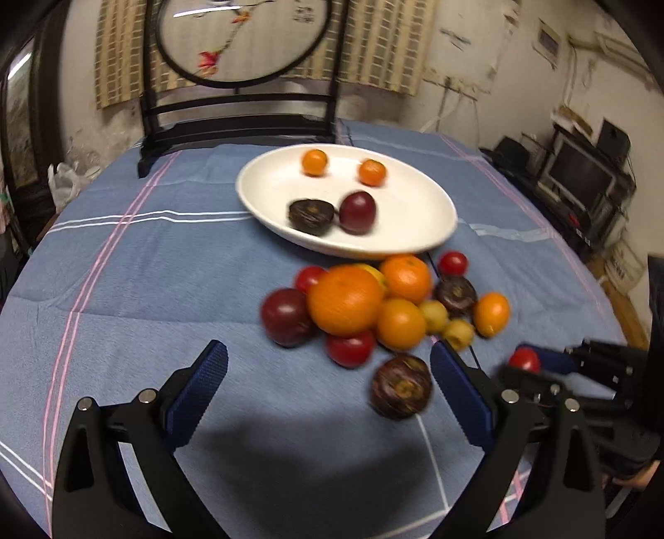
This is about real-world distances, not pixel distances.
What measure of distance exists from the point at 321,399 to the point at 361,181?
286 mm

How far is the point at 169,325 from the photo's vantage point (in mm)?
165

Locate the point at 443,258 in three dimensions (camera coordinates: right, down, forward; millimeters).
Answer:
(114, -14, 236)

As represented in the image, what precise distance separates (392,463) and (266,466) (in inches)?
2.97

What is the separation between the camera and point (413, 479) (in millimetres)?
112

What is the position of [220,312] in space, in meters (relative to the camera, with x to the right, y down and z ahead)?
(-0.082, 0.031, 0.182)

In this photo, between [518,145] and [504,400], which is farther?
[518,145]

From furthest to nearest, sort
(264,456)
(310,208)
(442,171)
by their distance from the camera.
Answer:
1. (442,171)
2. (310,208)
3. (264,456)

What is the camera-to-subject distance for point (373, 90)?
0.928m

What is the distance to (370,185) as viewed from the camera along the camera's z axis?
341 millimetres

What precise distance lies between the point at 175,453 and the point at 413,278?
210 mm

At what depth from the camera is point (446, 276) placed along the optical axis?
219mm

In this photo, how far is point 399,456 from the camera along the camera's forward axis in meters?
0.124

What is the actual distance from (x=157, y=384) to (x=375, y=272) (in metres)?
0.178

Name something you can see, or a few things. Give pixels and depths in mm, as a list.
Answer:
- dark mangosteen (401, 386): 140 mm

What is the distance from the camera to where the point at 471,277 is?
0.805 feet

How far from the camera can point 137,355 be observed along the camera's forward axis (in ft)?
0.470

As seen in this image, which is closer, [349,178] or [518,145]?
[349,178]
